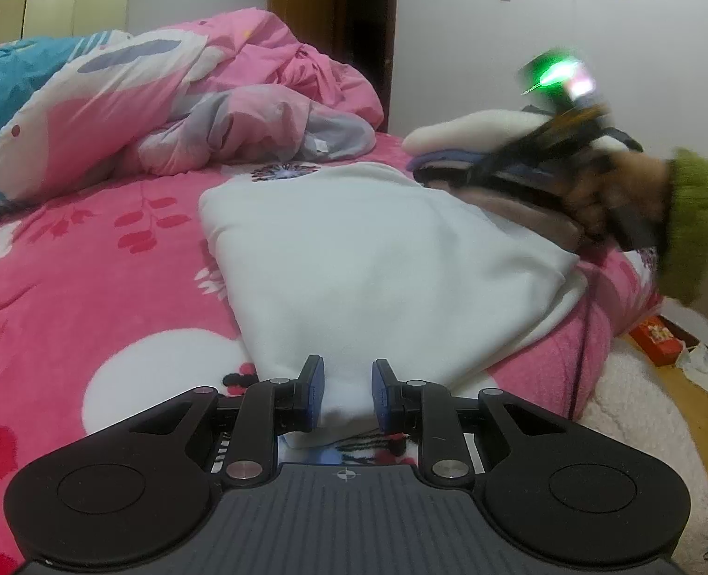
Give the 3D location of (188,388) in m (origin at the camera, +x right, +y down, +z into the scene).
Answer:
(-0.087, 0.053, 0.163)

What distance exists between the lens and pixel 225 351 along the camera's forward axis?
0.192 m

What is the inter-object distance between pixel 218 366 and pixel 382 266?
0.115 m

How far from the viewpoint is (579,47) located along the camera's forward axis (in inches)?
37.36

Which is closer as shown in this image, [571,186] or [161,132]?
[571,186]

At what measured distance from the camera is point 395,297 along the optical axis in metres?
0.201

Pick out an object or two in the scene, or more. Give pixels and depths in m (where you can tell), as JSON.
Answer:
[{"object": "folded white garment", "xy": [374, 260], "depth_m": 0.220}, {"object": "green knit cuff", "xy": [686, 223]}, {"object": "pink floral blanket", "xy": [90, 283], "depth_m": 0.249}]

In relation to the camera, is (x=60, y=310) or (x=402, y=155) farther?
(x=402, y=155)

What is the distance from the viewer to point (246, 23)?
0.741 m

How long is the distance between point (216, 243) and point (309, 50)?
3.420 ft

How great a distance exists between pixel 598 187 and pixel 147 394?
34.7cm

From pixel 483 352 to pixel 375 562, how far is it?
0.154 meters

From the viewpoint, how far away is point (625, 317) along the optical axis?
0.298m

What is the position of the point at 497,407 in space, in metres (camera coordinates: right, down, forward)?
(0.038, 0.032, 0.084)

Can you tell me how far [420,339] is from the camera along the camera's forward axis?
0.573 ft

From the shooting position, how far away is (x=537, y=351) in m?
0.202

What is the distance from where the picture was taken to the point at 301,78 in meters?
0.889

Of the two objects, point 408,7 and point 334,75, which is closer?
point 334,75
